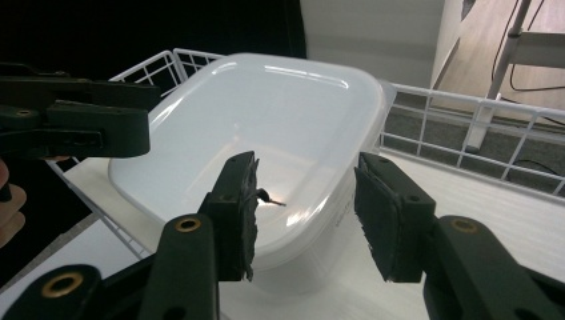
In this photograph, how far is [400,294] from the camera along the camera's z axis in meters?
0.138

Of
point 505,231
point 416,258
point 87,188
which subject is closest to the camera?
point 416,258

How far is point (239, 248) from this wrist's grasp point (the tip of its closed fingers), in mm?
46

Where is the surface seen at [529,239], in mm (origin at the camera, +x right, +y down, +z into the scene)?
(128, 41, 149)

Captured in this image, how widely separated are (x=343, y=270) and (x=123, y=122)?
0.426ft

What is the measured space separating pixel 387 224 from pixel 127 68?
126.1 cm

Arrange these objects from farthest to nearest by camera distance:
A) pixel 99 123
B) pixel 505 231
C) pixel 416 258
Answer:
1. pixel 505 231
2. pixel 99 123
3. pixel 416 258

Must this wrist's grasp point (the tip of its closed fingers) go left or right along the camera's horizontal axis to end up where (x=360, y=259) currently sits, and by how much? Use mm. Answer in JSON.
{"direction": "right", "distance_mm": 33}

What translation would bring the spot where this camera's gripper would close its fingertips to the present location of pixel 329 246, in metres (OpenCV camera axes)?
(0.015, 0.036, 0.029)

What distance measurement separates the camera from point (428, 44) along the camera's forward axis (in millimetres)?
1437

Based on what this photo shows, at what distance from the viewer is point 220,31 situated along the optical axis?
134.9 centimetres

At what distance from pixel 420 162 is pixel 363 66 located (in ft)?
5.476

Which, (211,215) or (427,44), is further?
(427,44)

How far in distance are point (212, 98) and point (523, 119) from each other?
1.764m

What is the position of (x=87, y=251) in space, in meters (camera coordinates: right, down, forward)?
(-0.302, 0.142, 0.446)

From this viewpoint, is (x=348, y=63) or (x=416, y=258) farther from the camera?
(x=348, y=63)

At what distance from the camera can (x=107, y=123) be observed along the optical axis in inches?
5.12

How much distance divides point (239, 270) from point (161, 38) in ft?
4.234

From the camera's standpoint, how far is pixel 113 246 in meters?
0.445

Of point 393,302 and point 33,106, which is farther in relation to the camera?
point 33,106

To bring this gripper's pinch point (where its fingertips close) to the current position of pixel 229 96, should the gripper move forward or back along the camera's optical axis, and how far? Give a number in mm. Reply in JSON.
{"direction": "forward", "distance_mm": 69}

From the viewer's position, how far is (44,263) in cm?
44.2

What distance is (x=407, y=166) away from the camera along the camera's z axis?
198 millimetres

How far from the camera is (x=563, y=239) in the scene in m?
0.147

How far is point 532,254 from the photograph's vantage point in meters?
0.144

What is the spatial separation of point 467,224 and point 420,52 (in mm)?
1673

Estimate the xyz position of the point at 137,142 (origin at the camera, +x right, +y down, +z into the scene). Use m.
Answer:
(-0.069, -0.008, 0.139)
